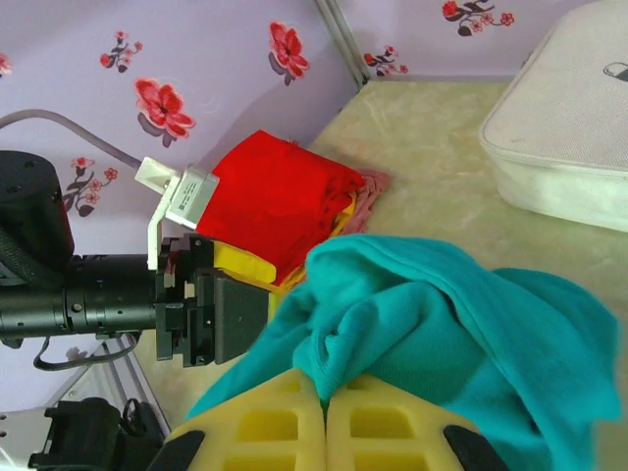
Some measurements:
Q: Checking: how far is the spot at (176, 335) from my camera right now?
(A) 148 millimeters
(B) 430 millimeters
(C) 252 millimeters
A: C
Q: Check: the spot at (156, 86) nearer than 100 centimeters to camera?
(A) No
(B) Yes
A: B
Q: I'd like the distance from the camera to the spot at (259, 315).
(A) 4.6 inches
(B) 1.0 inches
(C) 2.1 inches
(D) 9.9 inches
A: D
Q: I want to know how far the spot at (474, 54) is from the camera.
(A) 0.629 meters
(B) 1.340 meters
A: A
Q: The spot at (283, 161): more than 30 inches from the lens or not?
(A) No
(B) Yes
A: A
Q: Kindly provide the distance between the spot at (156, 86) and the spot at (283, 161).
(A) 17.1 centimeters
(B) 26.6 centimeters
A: B
